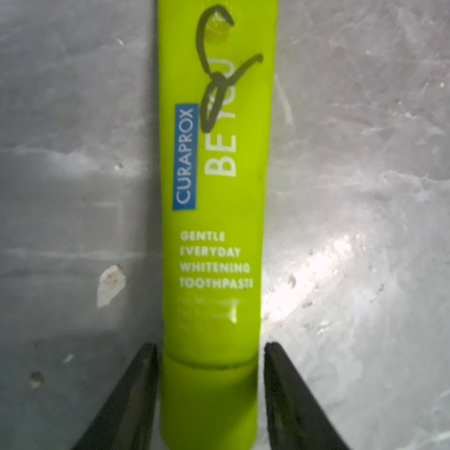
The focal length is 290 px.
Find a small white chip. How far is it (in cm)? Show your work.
Pixel: (111, 283)
Endpoints: (96, 297), (122, 270)
Size in pixels = √((122 − 96)² + (297 − 270)²) = 37 px
Actual size ≈ 1.2 cm
Depth = focal length × actual size / size in pixels = 290 × 1.2 / 37 = 9.4 cm
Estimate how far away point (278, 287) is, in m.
0.11
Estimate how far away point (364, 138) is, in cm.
11.6
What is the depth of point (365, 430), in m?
0.11
